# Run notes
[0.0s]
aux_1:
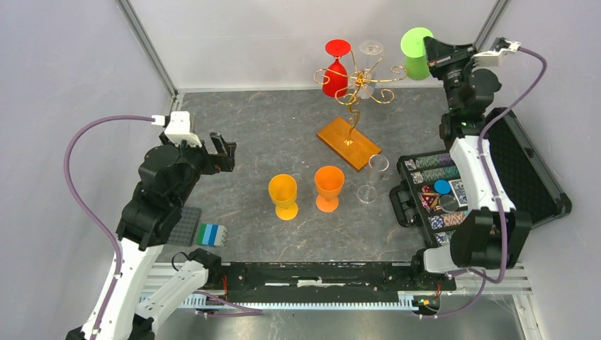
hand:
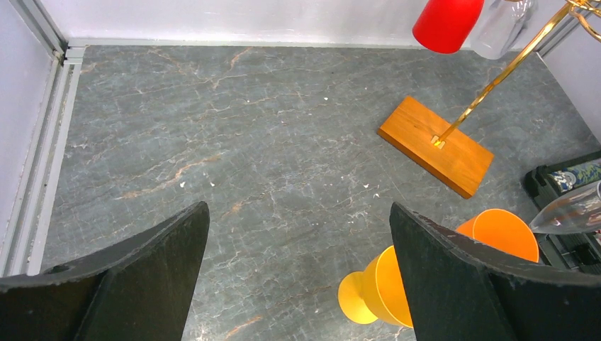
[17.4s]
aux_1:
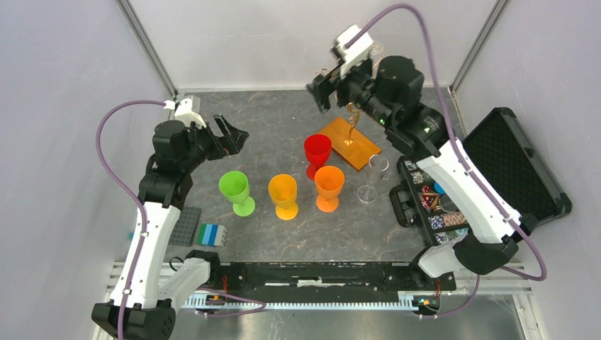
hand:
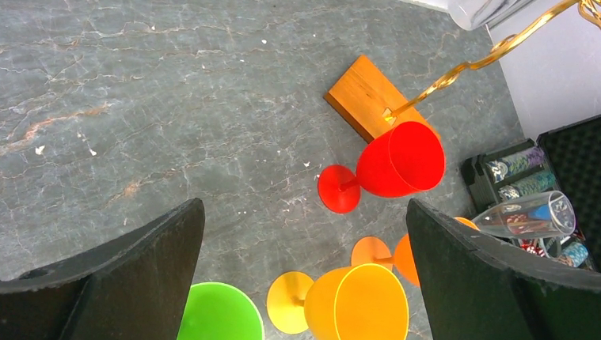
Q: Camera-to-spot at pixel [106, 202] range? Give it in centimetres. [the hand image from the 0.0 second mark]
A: 46.6
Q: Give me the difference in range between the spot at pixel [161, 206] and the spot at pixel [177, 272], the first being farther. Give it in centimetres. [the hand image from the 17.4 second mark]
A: 28.1
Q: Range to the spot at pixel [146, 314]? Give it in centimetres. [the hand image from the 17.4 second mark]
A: 9.6
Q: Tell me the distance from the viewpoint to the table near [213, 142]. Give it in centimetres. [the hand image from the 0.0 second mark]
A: 54.3
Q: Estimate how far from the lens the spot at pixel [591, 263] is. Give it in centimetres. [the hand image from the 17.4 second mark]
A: 66.5
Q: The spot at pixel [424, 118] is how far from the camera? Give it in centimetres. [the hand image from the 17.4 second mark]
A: 64.4
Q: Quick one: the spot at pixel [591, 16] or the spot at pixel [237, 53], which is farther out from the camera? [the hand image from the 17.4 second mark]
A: spot at pixel [237, 53]
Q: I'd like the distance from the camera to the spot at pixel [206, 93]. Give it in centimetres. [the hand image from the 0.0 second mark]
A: 58.7
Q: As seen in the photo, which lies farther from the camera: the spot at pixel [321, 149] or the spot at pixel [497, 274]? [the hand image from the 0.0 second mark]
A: spot at pixel [321, 149]
